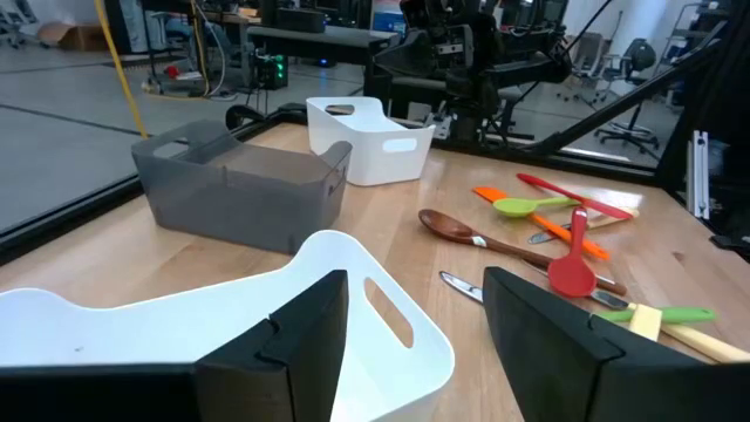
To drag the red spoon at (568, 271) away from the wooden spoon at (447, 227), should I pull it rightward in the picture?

Yes

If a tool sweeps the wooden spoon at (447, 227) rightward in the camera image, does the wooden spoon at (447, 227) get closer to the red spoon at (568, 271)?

Yes

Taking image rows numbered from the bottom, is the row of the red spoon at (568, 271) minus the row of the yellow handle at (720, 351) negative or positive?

Positive

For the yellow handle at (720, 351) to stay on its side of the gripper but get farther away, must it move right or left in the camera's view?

Right

